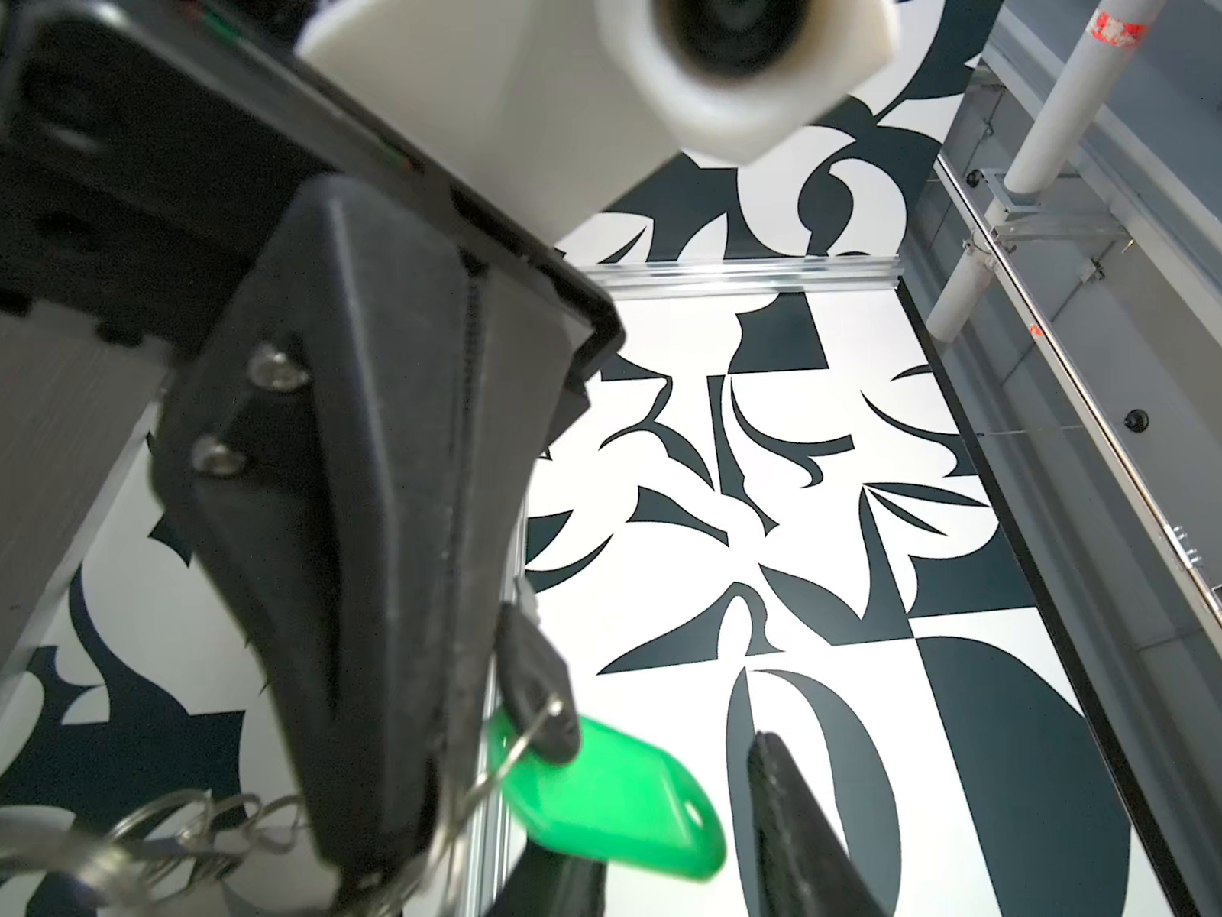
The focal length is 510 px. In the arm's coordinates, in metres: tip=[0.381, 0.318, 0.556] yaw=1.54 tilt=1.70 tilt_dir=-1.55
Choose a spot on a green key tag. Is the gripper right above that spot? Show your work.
Green key tag: pixel (619, 807)
Spot straight below the gripper: (680, 757)
Error right in the image ~ 0.020 m, ignoring height (the point only appears left of the landing spot because of the viewpoint)
Error up in the image ~ -0.017 m
Image right, in the arm's axes = (cos(yaw), sin(yaw)) = (cos(1.54), sin(1.54)) = (0.031, 1.000)
Image up, in the arm's axes = (-sin(yaw), cos(yaw)) = (-1.000, 0.031)
Move = error right * image right + error up * image up = 0.020 * (0.031, 1.000) + (-0.017) * (-1.000, 0.031) = (0.018, 0.019) m
Target = tip + move = (0.381, 0.318) + (0.018, 0.019) = (0.399, 0.337) m
Length of the move = sqrt(0.018**2 + 0.019**2) = 0.026 m
Lined up (within 0.02 m)? 0.026 >= 0.02, so no
